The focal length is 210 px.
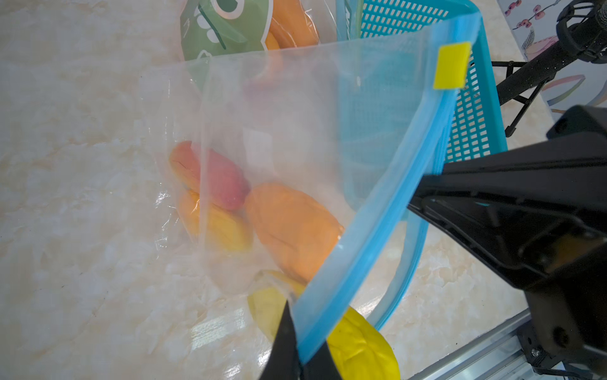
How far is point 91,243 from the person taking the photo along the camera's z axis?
0.935ft

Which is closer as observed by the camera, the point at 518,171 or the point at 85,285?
the point at 518,171

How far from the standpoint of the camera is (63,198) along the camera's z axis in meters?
0.288

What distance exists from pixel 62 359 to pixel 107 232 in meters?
0.144

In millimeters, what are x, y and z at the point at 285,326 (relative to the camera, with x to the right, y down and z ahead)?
(-5, 46, 74)

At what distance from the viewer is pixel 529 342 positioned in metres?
0.370

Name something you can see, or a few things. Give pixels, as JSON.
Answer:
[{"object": "orange mango", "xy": [291, 231]}, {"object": "clear zip-top bag", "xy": [295, 114]}, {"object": "yellow mango", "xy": [357, 348]}]

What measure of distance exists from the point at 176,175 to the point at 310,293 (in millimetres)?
298

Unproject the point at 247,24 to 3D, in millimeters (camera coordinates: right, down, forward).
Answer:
(-66, -184, 261)

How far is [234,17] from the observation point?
10.10 inches

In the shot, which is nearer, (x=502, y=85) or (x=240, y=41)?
(x=240, y=41)

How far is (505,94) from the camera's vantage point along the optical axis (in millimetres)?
434

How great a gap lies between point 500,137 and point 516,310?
1.007 feet

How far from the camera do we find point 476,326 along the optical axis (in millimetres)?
370

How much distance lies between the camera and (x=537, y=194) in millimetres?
85

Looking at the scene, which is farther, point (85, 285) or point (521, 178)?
point (85, 285)

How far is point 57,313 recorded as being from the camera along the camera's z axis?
0.872 feet

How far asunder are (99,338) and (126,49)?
390mm
